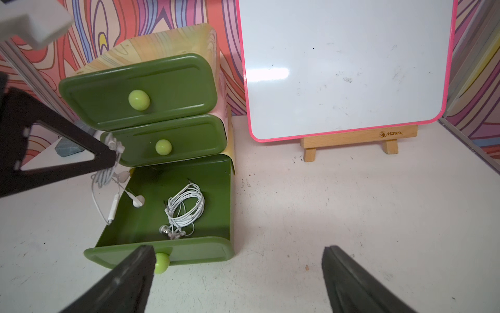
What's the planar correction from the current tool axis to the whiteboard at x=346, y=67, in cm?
right: 18.5cm, up: 8.0cm

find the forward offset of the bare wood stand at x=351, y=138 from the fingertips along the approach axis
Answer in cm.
25.3cm

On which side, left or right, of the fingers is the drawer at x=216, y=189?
left

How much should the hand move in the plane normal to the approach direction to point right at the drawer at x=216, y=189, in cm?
left: 5.1cm, down: 12.4cm

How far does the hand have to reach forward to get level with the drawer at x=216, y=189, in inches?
8.7in

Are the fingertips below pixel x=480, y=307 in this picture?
no

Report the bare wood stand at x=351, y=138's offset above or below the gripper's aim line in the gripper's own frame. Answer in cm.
down: 3.3cm

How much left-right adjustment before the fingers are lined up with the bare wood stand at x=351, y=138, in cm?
right: 20.9cm

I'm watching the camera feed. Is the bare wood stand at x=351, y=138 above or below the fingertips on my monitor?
above

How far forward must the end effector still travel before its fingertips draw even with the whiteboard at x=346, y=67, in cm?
28.4cm

